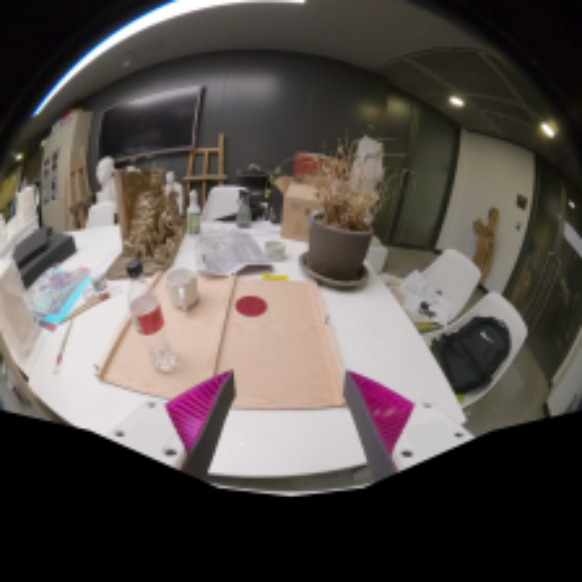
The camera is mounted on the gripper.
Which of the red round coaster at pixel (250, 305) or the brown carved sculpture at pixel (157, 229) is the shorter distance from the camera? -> The red round coaster.
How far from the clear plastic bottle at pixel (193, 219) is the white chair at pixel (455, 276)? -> ~154.6 centimetres.
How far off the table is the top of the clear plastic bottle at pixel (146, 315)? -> ~24.2 centimetres.
